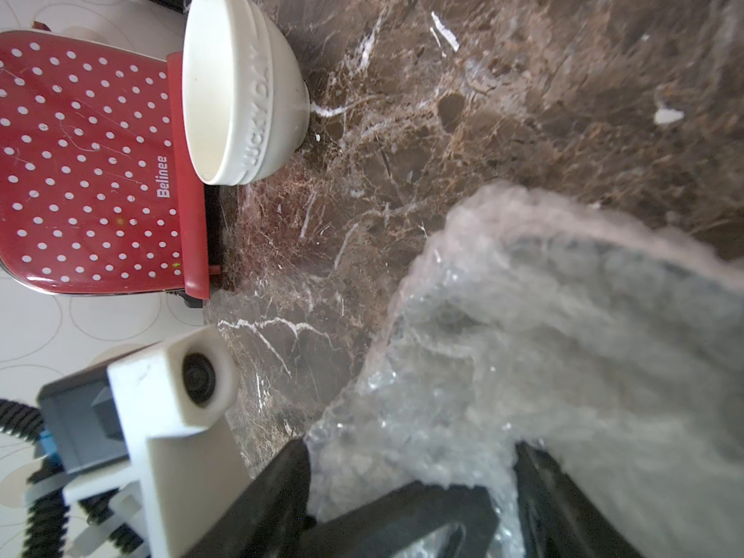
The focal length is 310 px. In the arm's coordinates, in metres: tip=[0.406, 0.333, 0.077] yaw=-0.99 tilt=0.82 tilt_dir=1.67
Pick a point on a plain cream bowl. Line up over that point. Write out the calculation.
Plain cream bowl: at (247, 101)
Spot straight below the gripper: (513, 385)
Error right in the picture ≈ -0.139 m
Error up in the picture ≈ 0.132 m
Picture right, in the arm's axes = (cos(yaw), sin(yaw)) = (cos(-0.99), sin(-0.99)) = (0.549, -0.836)
Picture up, in the arm's axes = (-sin(yaw), cos(yaw)) = (0.836, 0.549)
Move = error right * picture right + error up * picture up = -0.139 * (0.549, -0.836) + 0.132 * (0.836, 0.549) = (0.034, 0.189) m
New position = tip + move = (0.406, 0.333) + (0.034, 0.189) = (0.440, 0.522) m
Distance to move = sqrt(0.034^2 + 0.189^2) = 0.192 m
Lined up already (within 0.02 m)? 0.192 >= 0.02, so no
